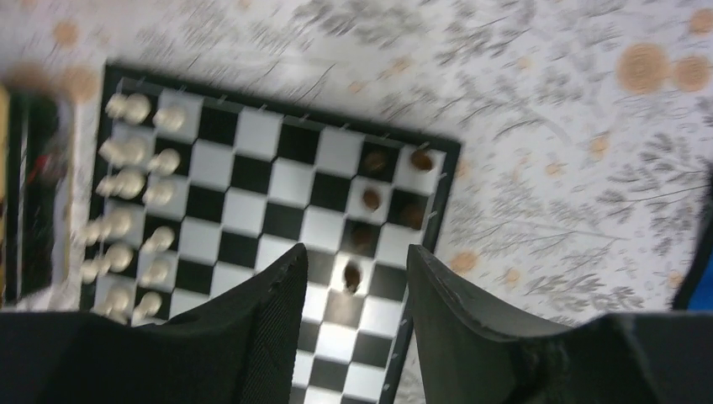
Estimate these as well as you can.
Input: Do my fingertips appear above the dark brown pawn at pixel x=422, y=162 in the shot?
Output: Nope.
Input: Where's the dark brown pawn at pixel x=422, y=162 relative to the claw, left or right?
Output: right
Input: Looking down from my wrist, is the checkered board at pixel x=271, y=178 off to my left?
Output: Yep.
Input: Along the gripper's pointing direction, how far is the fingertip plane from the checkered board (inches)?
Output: 4.7
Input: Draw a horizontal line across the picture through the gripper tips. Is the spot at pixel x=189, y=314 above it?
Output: Nope.
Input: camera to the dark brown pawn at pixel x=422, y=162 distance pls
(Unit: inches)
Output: 11.1
